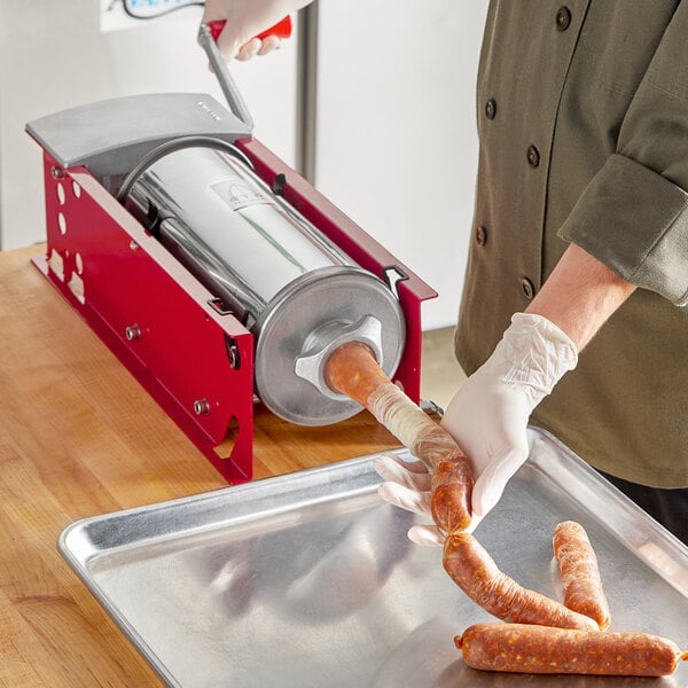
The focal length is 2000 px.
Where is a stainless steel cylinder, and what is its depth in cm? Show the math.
Location: (270, 278)
Endpoints: (162, 158), (359, 408)
Size in pixels = sqrt((359 - 162)^2 + (408 - 158)^2) = 318 px
Real size ≈ 28.6 cm
Distance from the camera = focal length * real size / size in pixels = 2000 * 28.6 / 318 = 179.9 cm
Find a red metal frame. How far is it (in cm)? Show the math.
Location: (182, 307)
Endpoints: (48, 249), (416, 393)
Size in pixels = sqrt((416 - 48)^2 + (393 - 249)^2) = 395 px
Real size ≈ 36.8 cm
Distance from the camera = focal length * real size / size in pixels = 2000 * 36.8 / 395 = 186.3 cm
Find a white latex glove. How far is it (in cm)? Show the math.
Location: (487, 419)
Endpoints: (409, 536), (556, 327)
Size in pixels = sqrt((556 - 409)^2 + (536 - 327)^2) = 256 px
Real size ≈ 20.9 cm
Distance from the camera = focal length * real size / size in pixels = 2000 * 20.9 / 256 = 163.3 cm
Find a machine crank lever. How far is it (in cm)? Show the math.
Location: (221, 67)
Endpoints: (224, 20), (232, 111)
Size in pixels = sqrt((232 - 224)^2 + (111 - 20)^2) = 91 px
Real size ≈ 9.5 cm
Distance from the camera = focal length * real size / size in pixels = 2000 * 9.5 / 91 = 208.8 cm
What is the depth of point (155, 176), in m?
1.919
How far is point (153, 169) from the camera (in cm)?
192.8
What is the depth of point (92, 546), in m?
1.652
